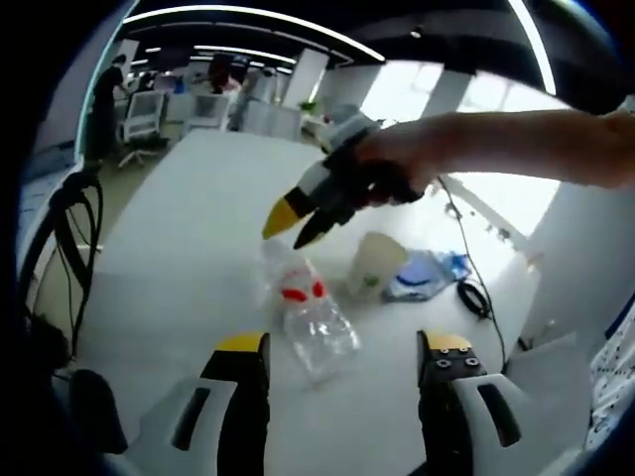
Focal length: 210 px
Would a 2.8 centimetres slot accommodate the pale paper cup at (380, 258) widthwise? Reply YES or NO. NO
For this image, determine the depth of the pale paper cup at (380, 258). 24.6 centimetres
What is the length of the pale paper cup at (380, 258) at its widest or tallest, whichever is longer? 9.7 centimetres
